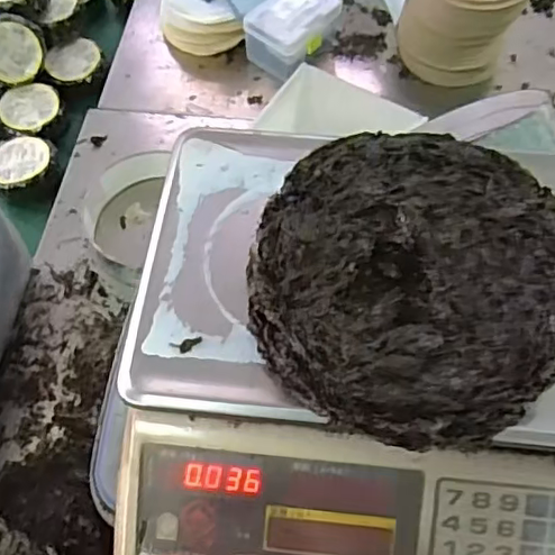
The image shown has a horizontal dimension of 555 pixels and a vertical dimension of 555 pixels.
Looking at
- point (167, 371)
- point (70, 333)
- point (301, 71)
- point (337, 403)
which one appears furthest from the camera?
point (301, 71)

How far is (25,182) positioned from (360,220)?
54.57 inches

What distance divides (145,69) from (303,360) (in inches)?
27.69

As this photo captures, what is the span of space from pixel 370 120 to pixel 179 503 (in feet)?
1.882

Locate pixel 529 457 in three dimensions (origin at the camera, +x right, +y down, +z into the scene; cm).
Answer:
(15.8, 11.3, 41.2)

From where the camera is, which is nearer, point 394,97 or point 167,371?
point 167,371

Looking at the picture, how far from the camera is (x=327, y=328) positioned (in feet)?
1.246

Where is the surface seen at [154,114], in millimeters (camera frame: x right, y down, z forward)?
(-174, -232, 915)

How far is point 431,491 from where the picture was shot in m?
0.416

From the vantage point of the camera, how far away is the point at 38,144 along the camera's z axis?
163.1cm

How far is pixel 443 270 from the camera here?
40.5 centimetres

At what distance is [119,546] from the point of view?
16.83 inches

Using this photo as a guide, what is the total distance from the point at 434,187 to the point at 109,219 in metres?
0.501

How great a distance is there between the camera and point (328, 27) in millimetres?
921

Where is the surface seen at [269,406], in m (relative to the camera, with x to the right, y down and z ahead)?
(-0.005, 0.081, 0.409)

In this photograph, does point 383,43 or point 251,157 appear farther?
point 383,43

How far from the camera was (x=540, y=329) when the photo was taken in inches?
14.56

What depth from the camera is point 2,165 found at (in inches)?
62.18

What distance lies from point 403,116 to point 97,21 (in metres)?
1.448

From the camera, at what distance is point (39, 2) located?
66.67 inches

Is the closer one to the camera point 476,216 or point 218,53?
point 476,216

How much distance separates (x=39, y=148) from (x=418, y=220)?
4.648 feet

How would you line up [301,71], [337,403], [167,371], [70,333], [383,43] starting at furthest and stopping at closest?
1. [383,43]
2. [301,71]
3. [70,333]
4. [167,371]
5. [337,403]
